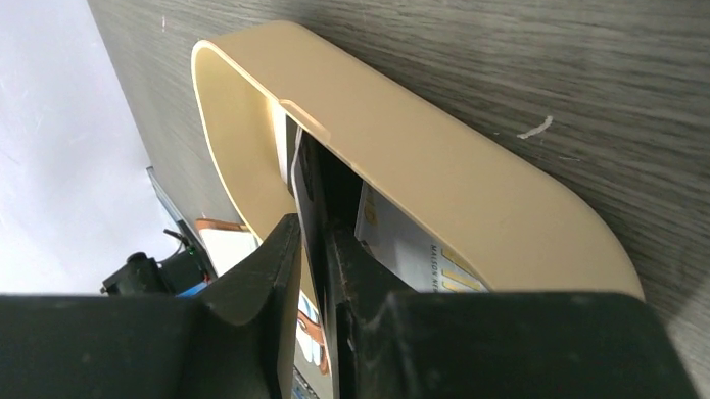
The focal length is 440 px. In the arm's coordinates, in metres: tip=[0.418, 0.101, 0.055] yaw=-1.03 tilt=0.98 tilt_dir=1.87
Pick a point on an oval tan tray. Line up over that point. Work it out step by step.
Oval tan tray: at (533, 241)
Spot straight below the gripper: (350, 203)
Error right in the picture ≈ 0.062 m
Error up in the picture ≈ 0.035 m (measured in the arm's xy plane; from this camera angle, the point appears below the landing spot)
Picture right, in the arm's axes = (cos(yaw), sin(yaw)) = (cos(-1.03), sin(-1.03)) = (0.515, -0.857)
Picture up, in the arm's axes = (-sin(yaw), cos(yaw)) = (0.857, 0.515)
Move = error right × picture right + error up × picture up = 0.062 × (0.515, -0.857) + 0.035 × (0.857, 0.515) = (0.062, -0.035) m
New position = tip + move = (0.418, 0.101) + (0.062, -0.035) = (0.480, 0.066) m
Distance to move = √(0.062² + (-0.035)²) = 0.071 m
Lined up before moving (within 0.02 m)? 0.071 ≥ 0.02, so no
